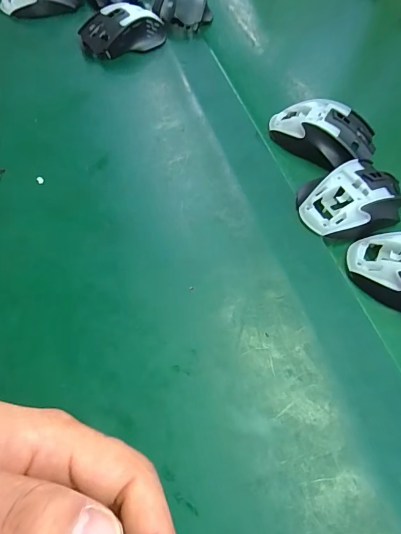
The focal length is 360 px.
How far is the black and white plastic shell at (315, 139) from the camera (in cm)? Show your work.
Edges: (273, 115), (370, 160)
Real size ≈ 11.7 cm
Size in pixels = √((370 − 273)² + (160 − 115)²) = 107 px
Distance = focal length × real size ÷ size in pixels = 360 × 11.7 ÷ 107 = 39.4 cm
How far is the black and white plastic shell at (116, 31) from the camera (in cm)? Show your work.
Edges: (80, 39), (163, 21)
Real size ≈ 11.1 cm
Size in pixels = √((163 − 80)² + (39 − 21)²) = 85 px
Distance = focal length × real size ÷ size in pixels = 360 × 11.1 ÷ 85 = 47.0 cm
